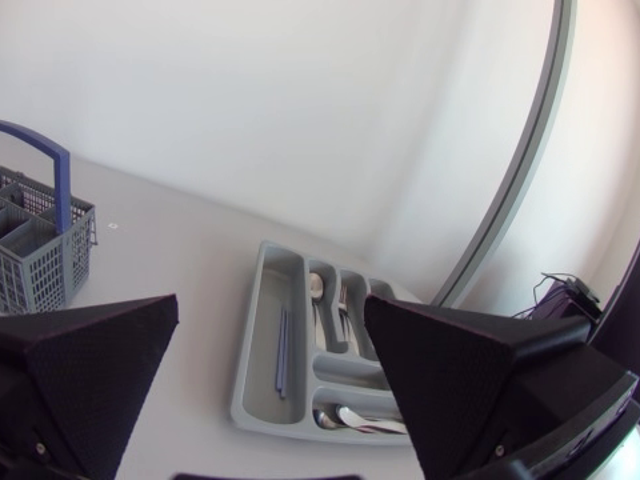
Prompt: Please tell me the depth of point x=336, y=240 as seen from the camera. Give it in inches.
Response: 34.6

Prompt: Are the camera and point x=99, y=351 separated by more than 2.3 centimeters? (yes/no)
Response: Yes

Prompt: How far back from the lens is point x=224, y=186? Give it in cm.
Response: 75.7

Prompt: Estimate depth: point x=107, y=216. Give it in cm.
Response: 48.8

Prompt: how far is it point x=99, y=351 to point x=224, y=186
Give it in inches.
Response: 29.6

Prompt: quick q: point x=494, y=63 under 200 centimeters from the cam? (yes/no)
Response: Yes

